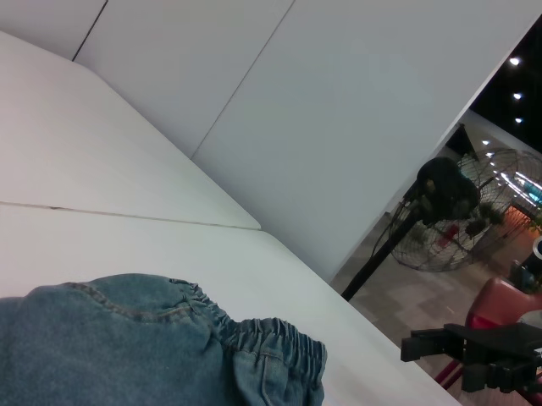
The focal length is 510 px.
Query: What's the depth to the floor fan located at <444, 194> (inches)?
Result: Approx. 67.3 inches
Query: Need the camera-distance difference: the red seat located at <500, 304> minus the surface at <148, 99>. Report lengths in inches.
Result: Approx. 17.8 inches
Query: How far into the scene is the surface at <506, 19>, counting from the camera (inches)?
Result: Approx. 32.9 inches
Query: Find which of the surface at <417, 376> and the surface at <80, 346> lies farther from the camera.
Result: The surface at <417, 376>
Query: In this picture, how far from the camera is the surface at <334, 375> (inches)?
Result: Approx. 23.0 inches
